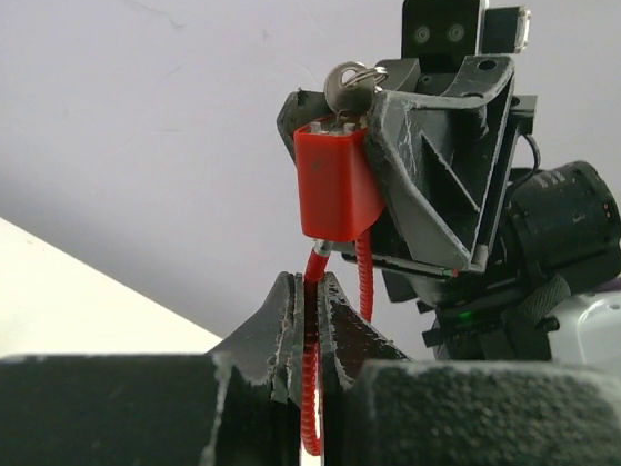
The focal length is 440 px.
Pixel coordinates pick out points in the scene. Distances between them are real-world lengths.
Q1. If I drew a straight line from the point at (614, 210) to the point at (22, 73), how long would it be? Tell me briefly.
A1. Approximately 59.2 centimeters.

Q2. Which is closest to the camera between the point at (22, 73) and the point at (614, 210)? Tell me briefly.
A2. Looks like the point at (614, 210).

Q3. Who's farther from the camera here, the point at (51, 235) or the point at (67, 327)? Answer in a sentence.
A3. The point at (51, 235) is further.

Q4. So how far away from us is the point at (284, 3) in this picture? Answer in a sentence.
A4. It's roughly 47.6 centimeters from the lens.

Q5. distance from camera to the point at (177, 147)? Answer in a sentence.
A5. That's 52.2 centimeters.

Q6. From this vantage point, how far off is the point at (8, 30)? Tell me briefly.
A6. Somewhere near 48.5 centimeters.

